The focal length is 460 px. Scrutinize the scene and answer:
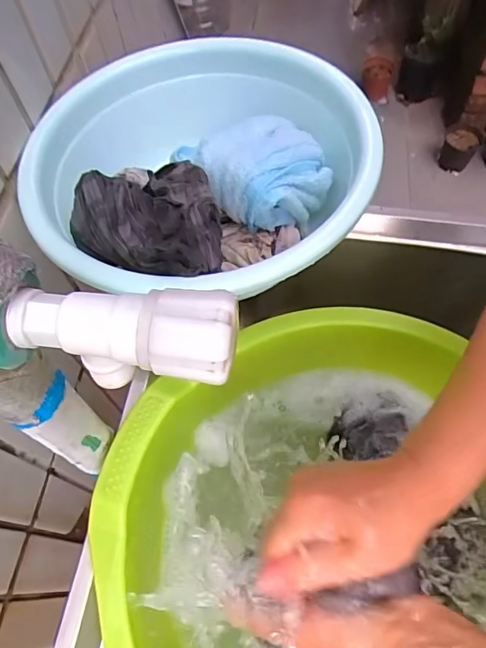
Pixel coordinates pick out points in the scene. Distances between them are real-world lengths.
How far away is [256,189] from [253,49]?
0.201 m

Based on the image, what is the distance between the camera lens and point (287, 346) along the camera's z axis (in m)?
0.458

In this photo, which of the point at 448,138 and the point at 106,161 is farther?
the point at 448,138

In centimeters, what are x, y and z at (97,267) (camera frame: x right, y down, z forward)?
(-11.4, -4.4, 36.3)

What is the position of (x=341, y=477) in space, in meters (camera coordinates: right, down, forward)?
(0.066, 0.102, 0.308)

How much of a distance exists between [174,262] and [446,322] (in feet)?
1.288

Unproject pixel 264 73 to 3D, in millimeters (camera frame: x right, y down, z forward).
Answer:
(23, -275, 507)

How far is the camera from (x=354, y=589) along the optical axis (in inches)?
11.02

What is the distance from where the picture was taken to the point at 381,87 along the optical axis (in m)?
1.671

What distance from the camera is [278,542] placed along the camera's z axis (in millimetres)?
294

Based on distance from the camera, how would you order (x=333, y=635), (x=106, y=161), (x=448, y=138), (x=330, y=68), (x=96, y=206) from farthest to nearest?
1. (x=448, y=138)
2. (x=106, y=161)
3. (x=330, y=68)
4. (x=96, y=206)
5. (x=333, y=635)

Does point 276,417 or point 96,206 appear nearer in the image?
point 96,206

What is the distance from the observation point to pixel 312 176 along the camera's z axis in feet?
1.389

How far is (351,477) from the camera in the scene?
30.7cm

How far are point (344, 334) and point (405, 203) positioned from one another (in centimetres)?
125.4

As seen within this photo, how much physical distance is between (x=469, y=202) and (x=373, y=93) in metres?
0.531

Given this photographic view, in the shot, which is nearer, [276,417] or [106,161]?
[276,417]

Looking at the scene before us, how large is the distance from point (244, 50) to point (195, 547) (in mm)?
485

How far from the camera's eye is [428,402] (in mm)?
500

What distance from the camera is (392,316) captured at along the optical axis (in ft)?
1.458

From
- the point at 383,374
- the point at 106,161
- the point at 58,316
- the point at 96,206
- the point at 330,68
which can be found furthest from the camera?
the point at 106,161

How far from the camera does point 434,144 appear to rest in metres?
1.541

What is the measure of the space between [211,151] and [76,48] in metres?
0.256
